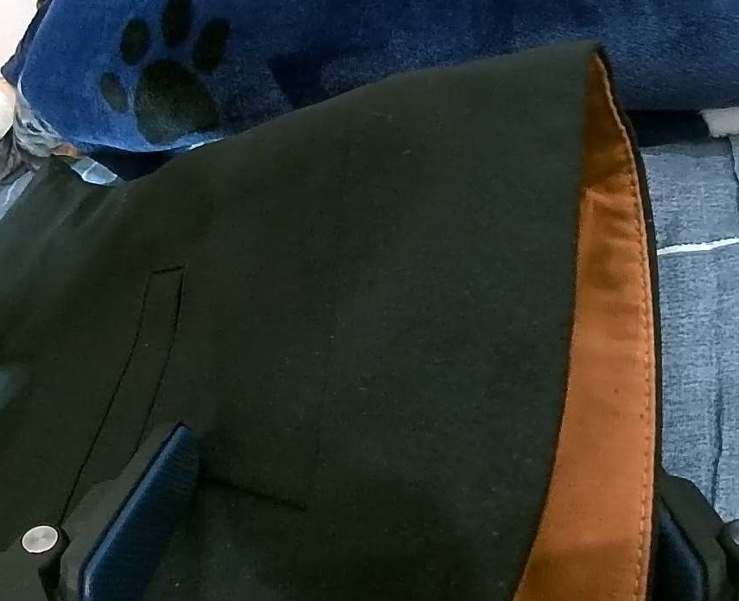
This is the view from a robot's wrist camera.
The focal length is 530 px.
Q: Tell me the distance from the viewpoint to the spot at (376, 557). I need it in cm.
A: 8.4cm from the camera.
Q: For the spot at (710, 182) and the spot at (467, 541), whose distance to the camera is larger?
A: The spot at (710, 182) is further.
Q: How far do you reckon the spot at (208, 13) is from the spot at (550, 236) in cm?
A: About 16.9cm.
